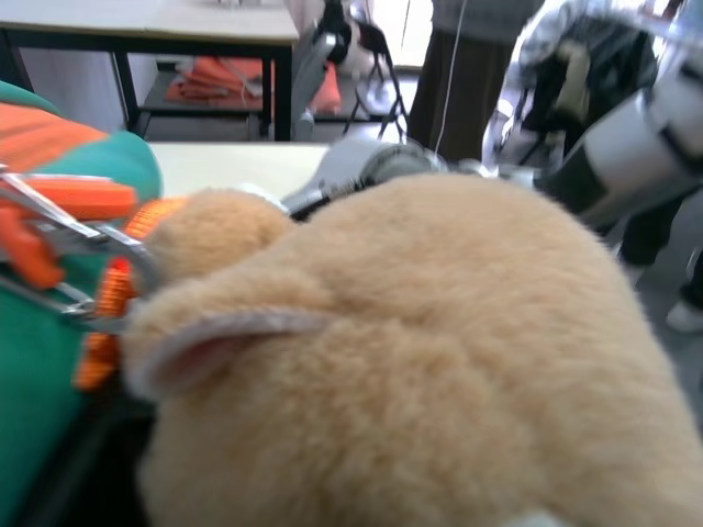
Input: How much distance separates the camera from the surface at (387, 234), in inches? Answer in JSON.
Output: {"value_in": 3.0}
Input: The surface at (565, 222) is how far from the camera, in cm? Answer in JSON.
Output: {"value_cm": 7.7}
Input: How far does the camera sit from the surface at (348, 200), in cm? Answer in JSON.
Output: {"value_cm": 8.4}
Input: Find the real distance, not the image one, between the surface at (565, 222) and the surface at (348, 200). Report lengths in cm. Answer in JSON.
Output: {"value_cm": 4.0}
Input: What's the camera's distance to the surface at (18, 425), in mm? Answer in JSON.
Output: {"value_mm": 83}
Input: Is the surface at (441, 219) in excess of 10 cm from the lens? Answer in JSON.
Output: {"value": false}
